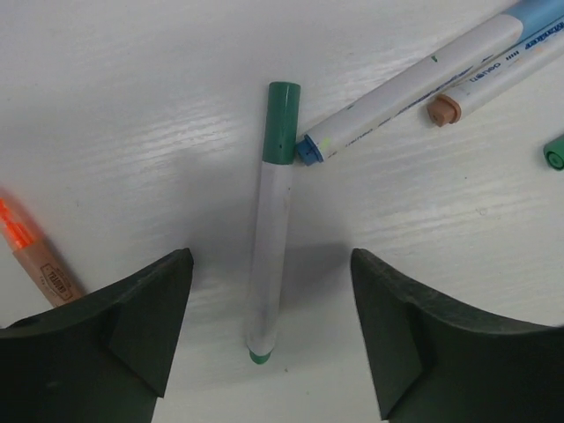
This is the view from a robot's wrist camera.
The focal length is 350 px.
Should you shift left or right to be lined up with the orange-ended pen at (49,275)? Left for the orange-ended pen at (49,275).
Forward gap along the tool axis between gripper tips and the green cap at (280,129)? Something like 1.0 inches.
